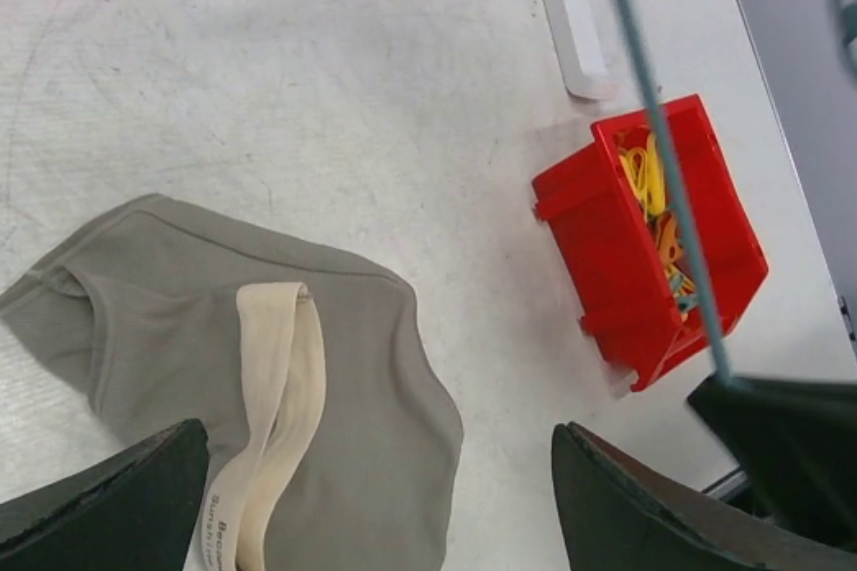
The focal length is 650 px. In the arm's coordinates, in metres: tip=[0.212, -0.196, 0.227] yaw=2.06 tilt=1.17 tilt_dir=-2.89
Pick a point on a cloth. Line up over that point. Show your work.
Cloth: pixel (378, 438)
Spot straight below the gripper: (195, 471)
Offset right in the picture ≈ 0.100 m
Offset up in the picture ≈ 0.022 m
Picture right, in the arm's axes = (cos(yaw), sin(yaw)) = (cos(2.06), sin(2.06)) = (-0.470, 0.883)
Picture up, in the arm's axes = (-sin(yaw), cos(yaw)) = (-0.883, -0.470)
Move = offset right × picture right + offset up × picture up = 0.100 × (-0.470, 0.883) + 0.022 × (-0.883, -0.470) = (-0.066, 0.078) m
New position = tip + move = (0.212, -0.196) + (-0.066, 0.078) = (0.146, -0.118) m
Distance to move = √((-0.066)² + 0.078²) = 0.102 m
Lined up already (within 0.02 m)? 0.102 ≥ 0.02, so no
